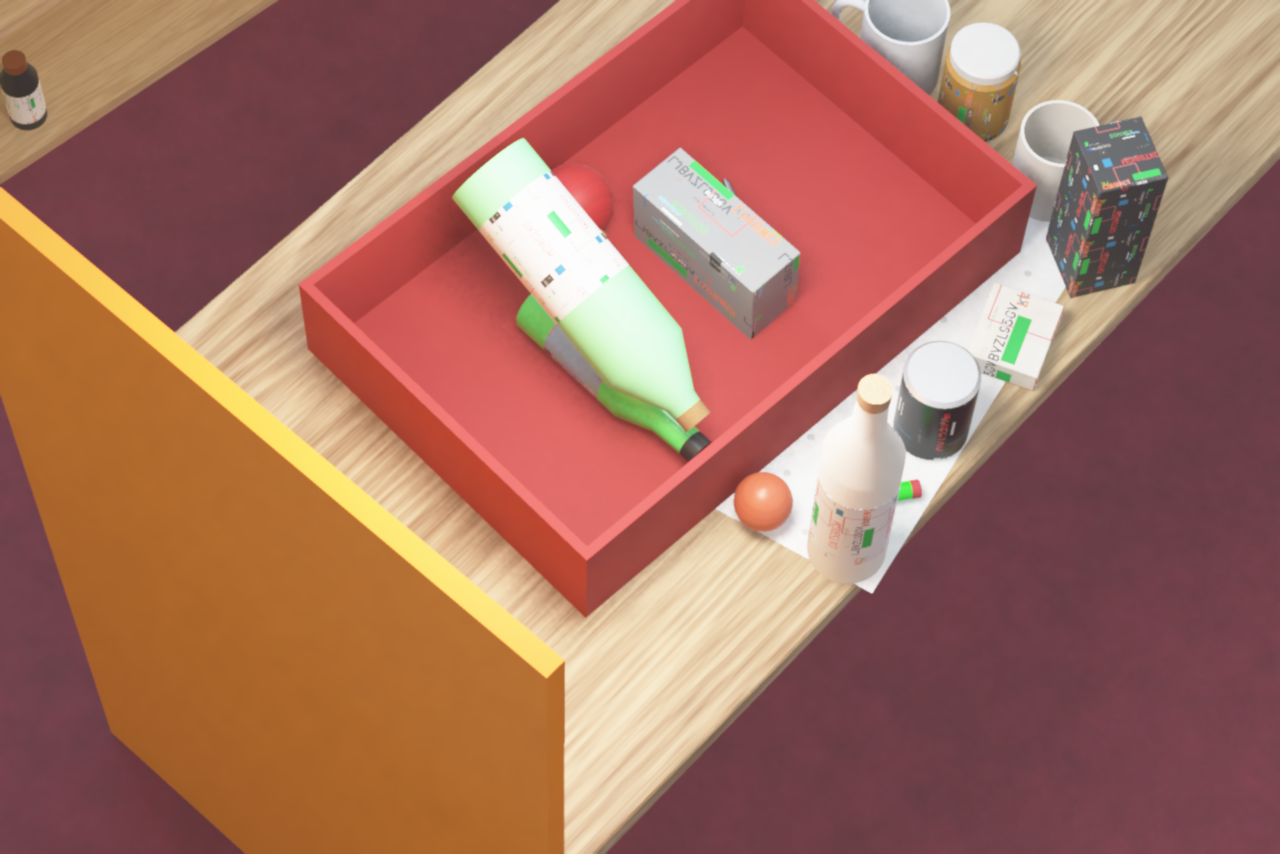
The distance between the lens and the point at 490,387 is 2.90 m.
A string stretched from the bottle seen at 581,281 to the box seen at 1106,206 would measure 0.51 m.
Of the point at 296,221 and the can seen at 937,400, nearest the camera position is the can seen at 937,400.
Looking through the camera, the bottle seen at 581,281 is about 2.76 m away.
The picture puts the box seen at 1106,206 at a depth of 2.83 m.
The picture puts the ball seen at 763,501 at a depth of 2.79 m.
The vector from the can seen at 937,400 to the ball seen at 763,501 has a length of 0.19 m.
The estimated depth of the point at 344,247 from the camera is 2.98 m.
